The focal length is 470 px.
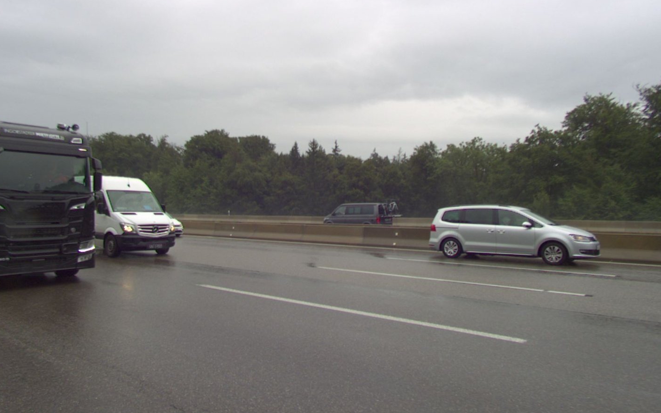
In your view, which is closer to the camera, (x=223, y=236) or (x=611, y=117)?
(x=223, y=236)

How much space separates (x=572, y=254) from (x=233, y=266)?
9.27m

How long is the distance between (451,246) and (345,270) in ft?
16.6

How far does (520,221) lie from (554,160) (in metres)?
60.6

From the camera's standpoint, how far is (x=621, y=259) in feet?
48.7

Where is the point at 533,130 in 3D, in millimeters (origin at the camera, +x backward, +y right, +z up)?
(-73250, 30558, 11323)

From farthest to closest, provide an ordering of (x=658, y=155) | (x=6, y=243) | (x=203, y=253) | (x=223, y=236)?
(x=658, y=155)
(x=223, y=236)
(x=203, y=253)
(x=6, y=243)

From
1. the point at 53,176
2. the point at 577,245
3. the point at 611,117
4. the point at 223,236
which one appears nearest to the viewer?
the point at 53,176

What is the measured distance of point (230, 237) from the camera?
2588cm

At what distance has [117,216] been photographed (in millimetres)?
14131

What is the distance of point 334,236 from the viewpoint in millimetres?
21681

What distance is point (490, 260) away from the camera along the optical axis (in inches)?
574

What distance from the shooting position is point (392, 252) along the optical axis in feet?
64.5

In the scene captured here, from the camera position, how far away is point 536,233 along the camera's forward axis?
13.6m

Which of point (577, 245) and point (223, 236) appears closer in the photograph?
point (577, 245)

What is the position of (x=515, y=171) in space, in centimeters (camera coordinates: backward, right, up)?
(-7209, 2748, 514)

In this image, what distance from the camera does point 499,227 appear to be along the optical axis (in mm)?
14231

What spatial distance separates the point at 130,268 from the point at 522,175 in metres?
67.2

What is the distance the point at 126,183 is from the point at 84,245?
6.56 meters

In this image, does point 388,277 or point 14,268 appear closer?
point 14,268

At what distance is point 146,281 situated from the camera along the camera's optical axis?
14.1 meters

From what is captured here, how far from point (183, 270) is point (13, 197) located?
4006 mm

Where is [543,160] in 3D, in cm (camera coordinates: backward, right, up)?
(-6869, 3001, 637)
